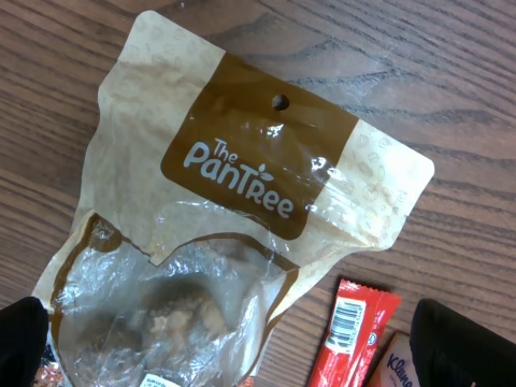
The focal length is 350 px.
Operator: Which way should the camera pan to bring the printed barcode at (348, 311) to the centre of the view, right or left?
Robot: Right
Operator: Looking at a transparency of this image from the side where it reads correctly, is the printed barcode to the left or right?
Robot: Right
